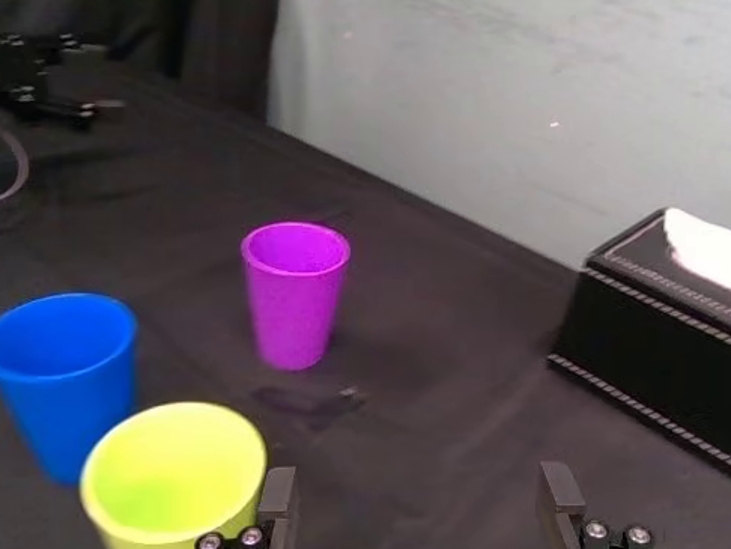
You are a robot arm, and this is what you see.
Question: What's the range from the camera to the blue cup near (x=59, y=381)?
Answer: approx. 251 millimetres

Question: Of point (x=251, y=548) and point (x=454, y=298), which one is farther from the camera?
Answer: point (x=454, y=298)

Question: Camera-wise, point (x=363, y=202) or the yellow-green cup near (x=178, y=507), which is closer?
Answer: the yellow-green cup near (x=178, y=507)

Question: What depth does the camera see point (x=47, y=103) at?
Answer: approx. 462 millimetres

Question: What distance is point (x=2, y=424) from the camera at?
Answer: approx. 328 millimetres

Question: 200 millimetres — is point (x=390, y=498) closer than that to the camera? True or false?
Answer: false

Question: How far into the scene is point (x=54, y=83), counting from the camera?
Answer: approx. 825 millimetres

